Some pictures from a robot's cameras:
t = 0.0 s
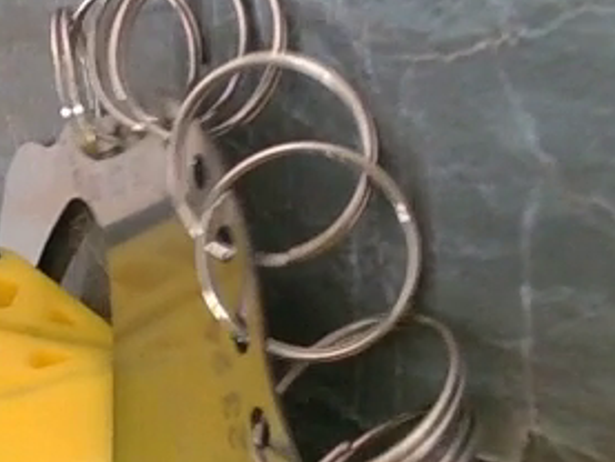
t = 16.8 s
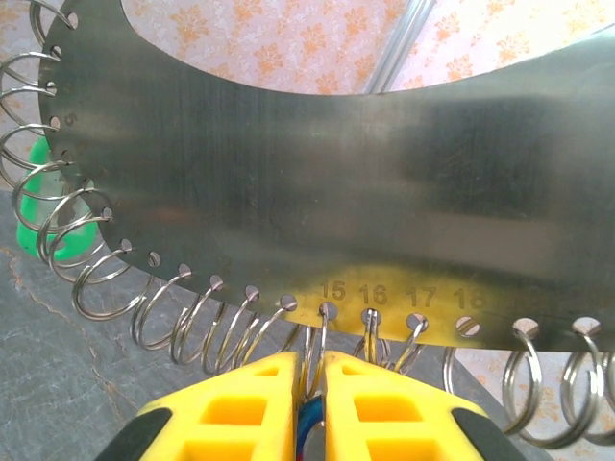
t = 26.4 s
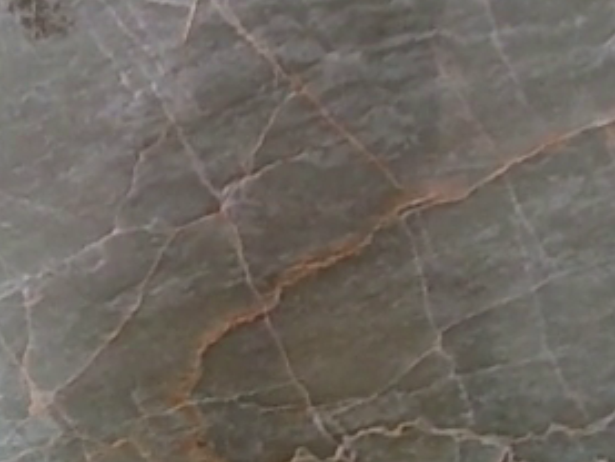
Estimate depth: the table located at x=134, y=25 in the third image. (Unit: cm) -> 10.0 centimetres
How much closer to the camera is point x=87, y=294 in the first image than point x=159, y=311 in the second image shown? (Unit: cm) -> 28.6 centimetres
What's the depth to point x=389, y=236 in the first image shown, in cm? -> 9.3 centimetres
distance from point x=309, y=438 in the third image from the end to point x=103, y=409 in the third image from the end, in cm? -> 3.5 centimetres
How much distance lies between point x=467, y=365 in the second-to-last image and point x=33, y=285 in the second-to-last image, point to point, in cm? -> 62.1 centimetres
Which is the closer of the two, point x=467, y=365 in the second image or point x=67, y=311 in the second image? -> point x=67, y=311 in the second image
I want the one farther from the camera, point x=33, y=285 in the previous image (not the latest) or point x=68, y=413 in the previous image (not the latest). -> point x=33, y=285 in the previous image (not the latest)
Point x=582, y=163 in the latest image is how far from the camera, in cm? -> 10.3 centimetres
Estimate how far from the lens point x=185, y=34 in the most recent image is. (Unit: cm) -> 10.0 centimetres
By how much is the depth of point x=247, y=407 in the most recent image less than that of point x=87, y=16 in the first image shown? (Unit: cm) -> 2.1 centimetres
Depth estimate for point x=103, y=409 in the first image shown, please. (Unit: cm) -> 12.5 centimetres
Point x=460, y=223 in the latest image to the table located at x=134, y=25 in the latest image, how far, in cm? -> 4.4 centimetres
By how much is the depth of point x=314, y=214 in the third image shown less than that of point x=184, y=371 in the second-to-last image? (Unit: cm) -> 27.9 centimetres
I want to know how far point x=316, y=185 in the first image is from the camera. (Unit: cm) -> 10.1 centimetres
